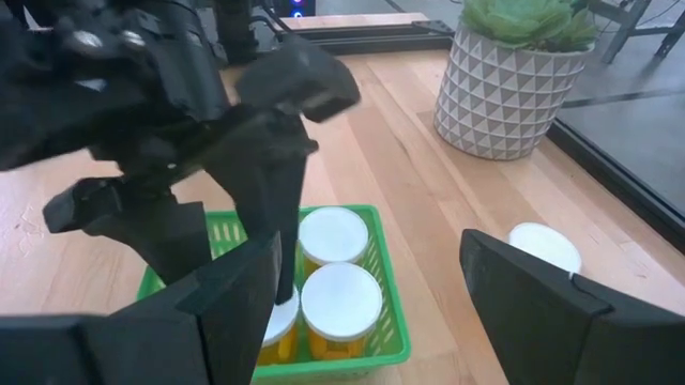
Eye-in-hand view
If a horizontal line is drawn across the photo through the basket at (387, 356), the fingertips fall above it.
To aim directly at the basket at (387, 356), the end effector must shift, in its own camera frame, down.
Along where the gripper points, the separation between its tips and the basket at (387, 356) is 4.4 centimetres.
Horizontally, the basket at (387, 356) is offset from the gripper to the right.
